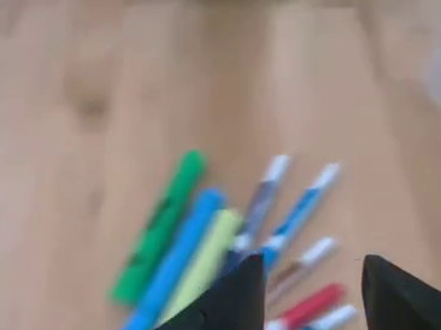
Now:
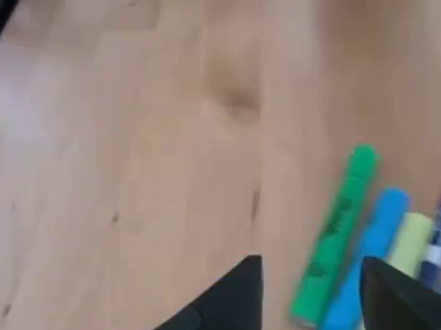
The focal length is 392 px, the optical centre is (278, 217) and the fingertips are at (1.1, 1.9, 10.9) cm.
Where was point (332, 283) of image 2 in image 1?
[149, 270]
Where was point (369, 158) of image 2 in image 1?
[197, 162]
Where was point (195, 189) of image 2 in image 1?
[41, 190]
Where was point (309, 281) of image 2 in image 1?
[129, 269]
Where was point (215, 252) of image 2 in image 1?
[53, 247]
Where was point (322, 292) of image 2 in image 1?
[139, 277]
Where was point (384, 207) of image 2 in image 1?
[201, 205]
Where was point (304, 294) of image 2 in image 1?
[124, 280]
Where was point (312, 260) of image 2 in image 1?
[134, 252]
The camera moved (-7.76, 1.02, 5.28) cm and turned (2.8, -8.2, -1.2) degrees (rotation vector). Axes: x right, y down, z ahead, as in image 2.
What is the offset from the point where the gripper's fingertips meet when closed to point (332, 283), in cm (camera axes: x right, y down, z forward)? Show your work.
Same point in image 1: (149, 270)
Lens distortion: small
With the camera's turn undone = (149, 270) rotated by (-2.8, 8.2, 1.2) degrees = (207, 285)
Parallax in x = 207 - 332 = -125 px
Pixels from centre = 207 - 278 = -71 px
Depth = (focal length * move right - pixels from centre * move ahead) / parallax = (392 * (-7.76) - (-71) * 5.28) / (-125) = (-3041.92 - (-374.88)) / (-125) = -2667.04 / (-125) = 21.3 cm
Right of the camera = (x - centre x) * depth / focal length = (332 - 278) * 21.3 / 392 = 2.9 cm
Down from the camera = (y - centre y) * depth / focal length = (283 - 217) * 21.3 / 392 = 3.6 cm
From the fingertips = (right, down, depth) - fingertips = (2.9, 3.6, 21.3) - (1.1, 1.9, 10.9) = (1.8, 1.7, 10.4) cm
Is that point where the fingertips would close? no
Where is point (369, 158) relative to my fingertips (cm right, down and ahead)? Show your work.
Same point in image 1: (197, 162)
Lens distortion: small
With the camera's turn undone = (197, 162) rotated by (-2.8, 8.2, 1.2) degrees = (255, 181)
Parallax in x = 255 - 369 = -114 px
Pixels from centre = 255 - 278 = -23 px
Depth = (focal length * move right - pixels from centre * move ahead) / parallax = (392 * (-7.76) - (-23) * 5.28) / (-114) = (-3041.92 - (-121.44)) / (-114) = -2920.48 / (-114) = 25.6 cm
Right of the camera = (x - centre x) * depth / focal length = (369 - 278) * 25.6 / 392 = 5.9 cm
Down from the camera = (y - centre y) * depth / focal length = (158 - 217) * 25.6 / 392 = -3.9 cm
From the fingertips = (right, down, depth) - fingertips = (5.9, -3.9, 25.6) - (1.1, 1.9, 10.9) = (4.8, -5.8, 14.7) cm
Is that point where the fingertips would close? no
